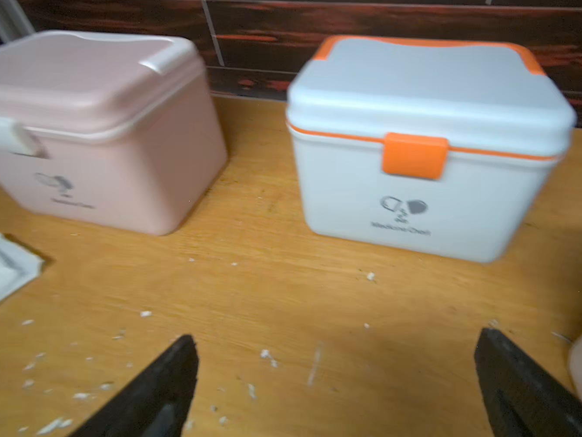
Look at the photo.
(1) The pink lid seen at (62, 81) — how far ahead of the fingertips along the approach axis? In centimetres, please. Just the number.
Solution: 19.8
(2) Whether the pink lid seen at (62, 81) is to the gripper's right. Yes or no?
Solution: no
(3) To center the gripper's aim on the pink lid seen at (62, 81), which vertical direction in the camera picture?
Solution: up
